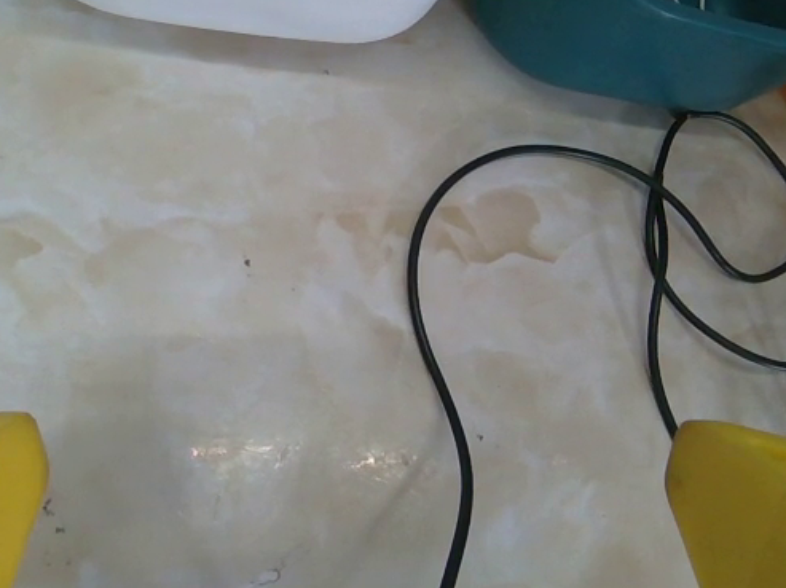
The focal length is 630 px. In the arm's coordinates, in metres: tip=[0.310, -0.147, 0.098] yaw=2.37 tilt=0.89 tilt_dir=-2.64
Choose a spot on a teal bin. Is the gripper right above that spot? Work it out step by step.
Teal bin: at (565, 0)
Where the gripper would land: (245, 457)
Gap right in the picture: about 0.079 m
Gap up in the picture: about 0.133 m
Picture right, in the arm's axes = (cos(yaw), sin(yaw)) = (cos(2.37), sin(2.37)) = (-0.717, 0.697)
Picture up, in the arm's axes = (-sin(yaw), cos(yaw)) = (-0.697, -0.717)
Move = gap right * picture right + gap up * picture up = 0.079 * (-0.717, 0.697) + 0.133 * (-0.697, -0.717) = (-0.149, -0.040) m
Target = tip + move = (0.310, -0.147) + (-0.149, -0.040) = (0.161, -0.187) m
Distance to move = sqrt((-0.149)^2 + (-0.040)^2) = 0.154 m
Lined up (within 0.02 m)? 0.154 >= 0.02, so no
